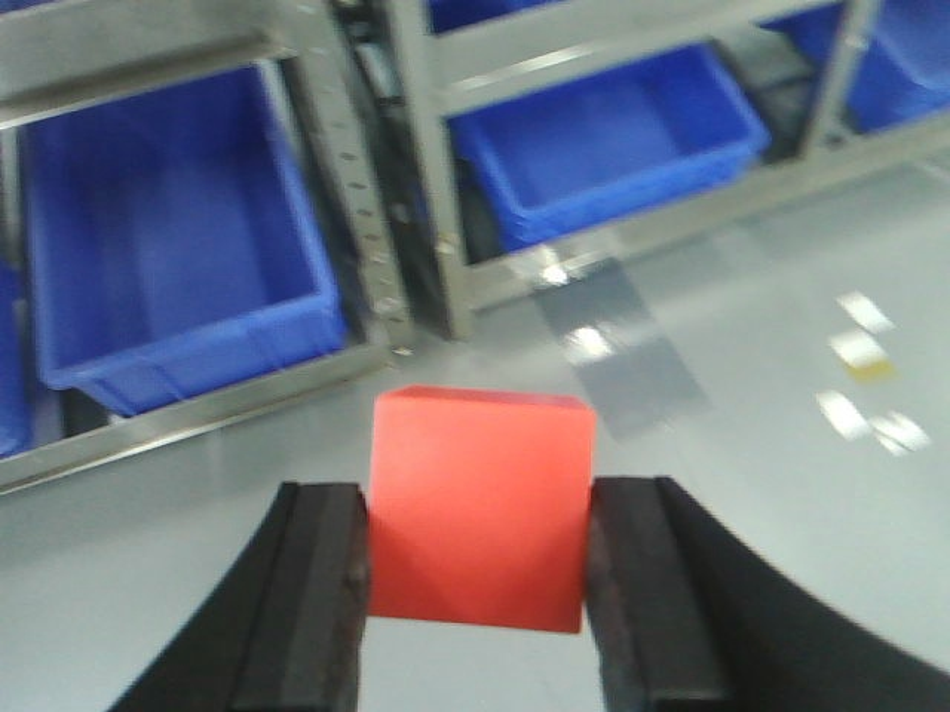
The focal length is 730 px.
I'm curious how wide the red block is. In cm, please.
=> ~3.4 cm
